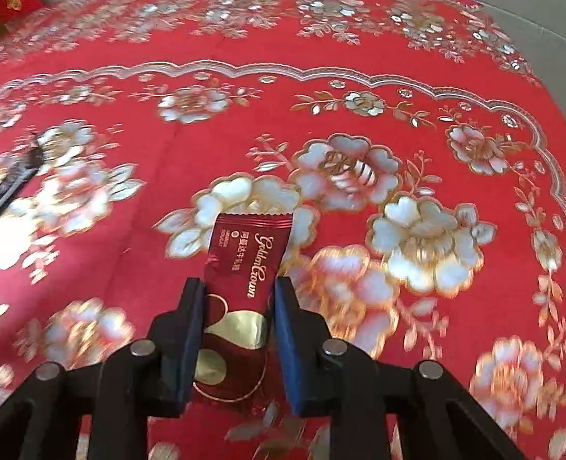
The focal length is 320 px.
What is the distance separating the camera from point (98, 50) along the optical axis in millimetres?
254

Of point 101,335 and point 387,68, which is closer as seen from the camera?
point 101,335

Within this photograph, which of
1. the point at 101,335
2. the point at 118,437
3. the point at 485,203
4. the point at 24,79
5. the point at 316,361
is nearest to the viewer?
the point at 118,437

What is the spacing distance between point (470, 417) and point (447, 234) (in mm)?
112

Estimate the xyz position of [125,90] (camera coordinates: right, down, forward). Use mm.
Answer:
(-122, -109, 214)

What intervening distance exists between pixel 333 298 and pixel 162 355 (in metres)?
0.081

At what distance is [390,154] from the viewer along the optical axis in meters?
0.179

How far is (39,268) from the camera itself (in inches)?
5.50

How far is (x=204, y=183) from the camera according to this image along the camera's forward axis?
0.553 ft

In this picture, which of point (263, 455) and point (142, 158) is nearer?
point (263, 455)

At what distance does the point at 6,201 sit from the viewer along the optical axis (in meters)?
0.099

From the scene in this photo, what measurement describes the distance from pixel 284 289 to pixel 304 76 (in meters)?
0.168

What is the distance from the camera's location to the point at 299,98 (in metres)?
0.204

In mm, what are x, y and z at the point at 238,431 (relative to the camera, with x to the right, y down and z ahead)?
(-15, 81, 110)

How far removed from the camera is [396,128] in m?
0.190

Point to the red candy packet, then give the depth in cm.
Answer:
[249, 263], 12.6 cm

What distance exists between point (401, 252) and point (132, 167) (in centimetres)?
15.6

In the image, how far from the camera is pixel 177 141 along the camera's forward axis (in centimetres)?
18.4
